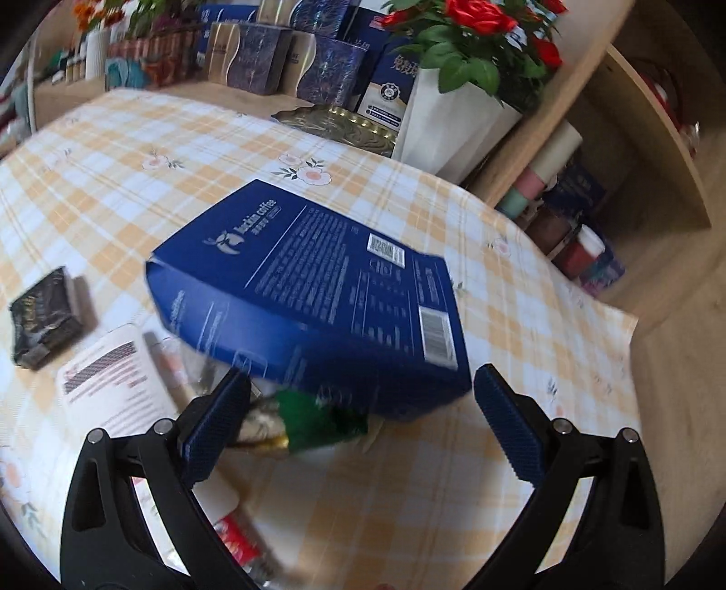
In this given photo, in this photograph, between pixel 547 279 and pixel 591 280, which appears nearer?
pixel 547 279

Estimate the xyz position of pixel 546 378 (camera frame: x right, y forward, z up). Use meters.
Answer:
(0.186, 0.230, -0.089)

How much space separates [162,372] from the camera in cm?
11.9

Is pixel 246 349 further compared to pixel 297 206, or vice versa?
pixel 297 206

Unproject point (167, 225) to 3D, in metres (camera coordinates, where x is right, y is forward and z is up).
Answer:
(-0.150, 0.172, 0.050)

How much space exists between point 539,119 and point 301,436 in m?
0.422

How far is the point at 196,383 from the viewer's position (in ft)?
0.404

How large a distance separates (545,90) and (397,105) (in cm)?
34.5

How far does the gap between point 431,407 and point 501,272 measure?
0.252 metres

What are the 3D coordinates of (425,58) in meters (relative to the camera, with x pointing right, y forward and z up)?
(0.069, 0.226, 0.259)

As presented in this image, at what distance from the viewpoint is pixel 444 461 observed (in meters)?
0.149

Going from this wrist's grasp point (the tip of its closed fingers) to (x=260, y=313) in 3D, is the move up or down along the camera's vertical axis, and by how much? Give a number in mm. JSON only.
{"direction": "up", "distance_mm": 28}

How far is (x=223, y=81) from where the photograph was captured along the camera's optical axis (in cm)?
45.2

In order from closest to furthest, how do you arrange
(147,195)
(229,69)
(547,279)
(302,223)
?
1. (302,223)
2. (147,195)
3. (547,279)
4. (229,69)

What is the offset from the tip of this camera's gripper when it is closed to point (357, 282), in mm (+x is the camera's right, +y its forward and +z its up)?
(-4, 8, 41)

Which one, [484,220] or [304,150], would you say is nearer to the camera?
[304,150]

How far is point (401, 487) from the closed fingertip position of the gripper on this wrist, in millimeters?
79

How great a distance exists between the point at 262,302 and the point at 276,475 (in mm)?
90

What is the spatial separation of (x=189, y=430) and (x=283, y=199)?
14.6cm

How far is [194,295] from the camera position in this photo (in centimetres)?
9.1

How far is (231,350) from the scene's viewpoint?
9.1cm

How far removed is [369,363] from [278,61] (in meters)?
0.634

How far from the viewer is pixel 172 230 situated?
17.2cm

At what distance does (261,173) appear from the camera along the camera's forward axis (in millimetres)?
249

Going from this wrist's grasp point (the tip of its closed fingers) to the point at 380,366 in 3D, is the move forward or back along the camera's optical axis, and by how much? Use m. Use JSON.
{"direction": "back", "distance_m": 0.024}

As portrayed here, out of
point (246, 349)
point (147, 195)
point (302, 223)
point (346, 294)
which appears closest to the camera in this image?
point (246, 349)

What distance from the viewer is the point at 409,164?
396 millimetres
